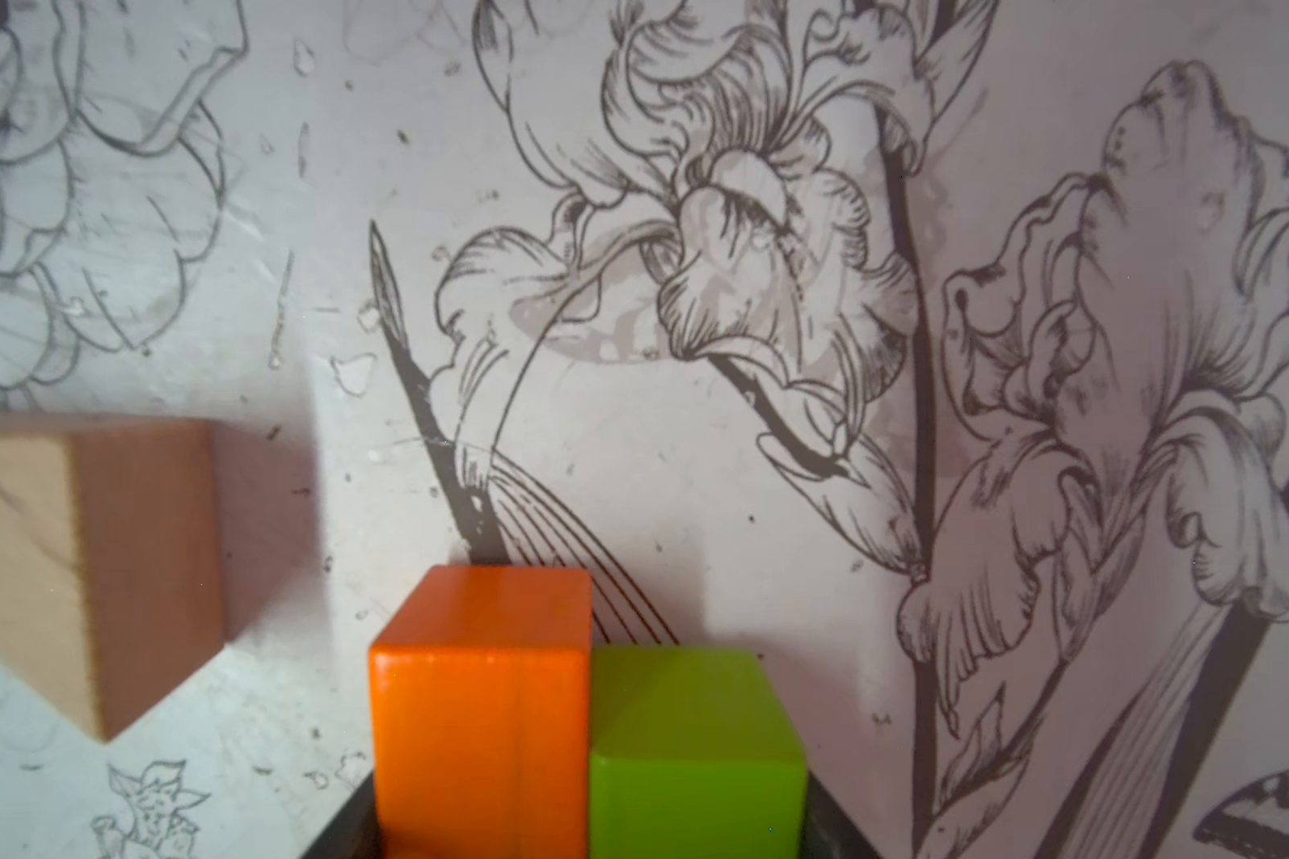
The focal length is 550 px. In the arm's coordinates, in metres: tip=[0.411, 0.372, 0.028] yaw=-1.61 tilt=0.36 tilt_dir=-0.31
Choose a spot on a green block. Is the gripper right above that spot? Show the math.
Green block: at (699, 776)
Going straight down, the gripper lands at: (588, 786)
Error right in the image ≈ 0.014 m
Error up in the image ≈ 0.014 m
Image right, in the arm's axes = (cos(yaw), sin(yaw)) = (cos(-1.61), sin(-1.61)) = (-0.039, -0.999)
Image up, in the arm's axes = (-sin(yaw), cos(yaw)) = (0.999, -0.039)
Move = error right * image right + error up * image up = 0.014 * (-0.039, -0.999) + 0.014 * (0.999, -0.039) = (0.013, -0.015) m
New position = tip + move = (0.411, 0.372) + (0.013, -0.015) = (0.424, 0.357) m
Distance to move = sqrt(0.013^2 + (-0.015)^2) = 0.01985 m
Lined up (within 0.02 m)? 0.01985 < 0.02, so yes
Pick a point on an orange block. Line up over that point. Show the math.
Orange block: at (478, 661)
Going straight down, the gripper lands at: (588, 786)
Error right in the image ≈ -0.016 m
Error up in the image ≈ 0.029 m
Image right, in the arm's axes = (cos(yaw), sin(yaw)) = (cos(-1.61), sin(-1.61)) = (-0.039, -0.999)
Image up, in the arm's axes = (-sin(yaw), cos(yaw)) = (0.999, -0.039)
Move = error right * image right + error up * image up = -0.016 * (-0.039, -0.999) + 0.029 * (0.999, -0.039) = (0.030, 0.015) m
New position = tip + move = (0.411, 0.372) + (0.030, 0.015) = (0.441, 0.387) m
Distance to move = sqrt(0.030^2 + 0.015^2) = 0.034 m
Lined up before the move (within 0.02 m)? 0.034 >= 0.02, so no
